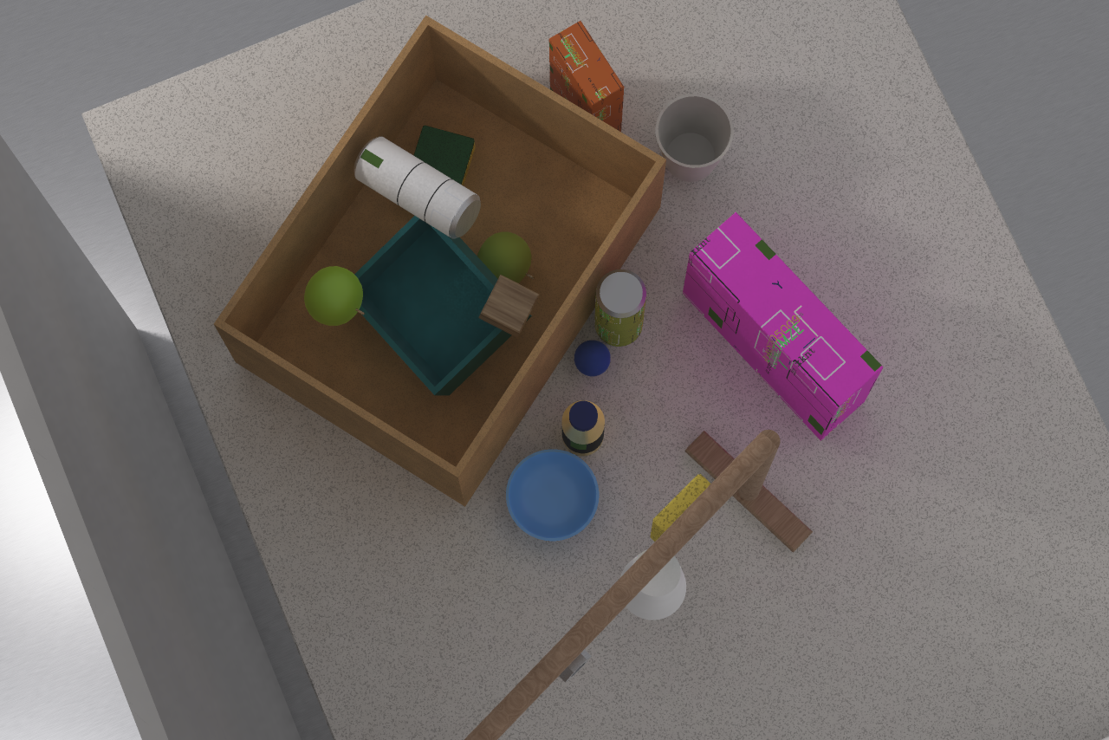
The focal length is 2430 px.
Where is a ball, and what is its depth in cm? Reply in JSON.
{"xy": [592, 358], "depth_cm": 262.7}
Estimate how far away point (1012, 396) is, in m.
2.655
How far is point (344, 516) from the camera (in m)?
2.629
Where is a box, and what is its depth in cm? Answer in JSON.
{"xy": [585, 75], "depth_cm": 256.2}
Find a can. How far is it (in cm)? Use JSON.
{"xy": [417, 187], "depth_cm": 253.9}
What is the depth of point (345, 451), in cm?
264.6
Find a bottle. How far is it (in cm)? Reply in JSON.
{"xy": [583, 428], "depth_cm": 254.0}
